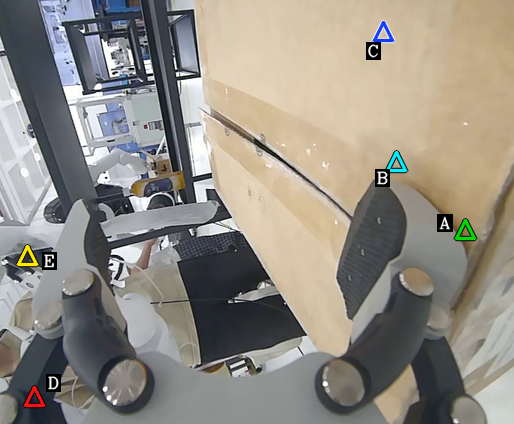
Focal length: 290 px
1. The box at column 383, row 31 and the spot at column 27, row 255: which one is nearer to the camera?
the box at column 383, row 31
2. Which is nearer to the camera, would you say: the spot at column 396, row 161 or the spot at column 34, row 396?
the spot at column 34, row 396
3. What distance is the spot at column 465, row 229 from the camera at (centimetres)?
8.8 cm
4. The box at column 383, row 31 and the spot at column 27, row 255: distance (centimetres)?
47.5 cm
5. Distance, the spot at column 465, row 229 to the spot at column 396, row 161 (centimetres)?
3.1 cm
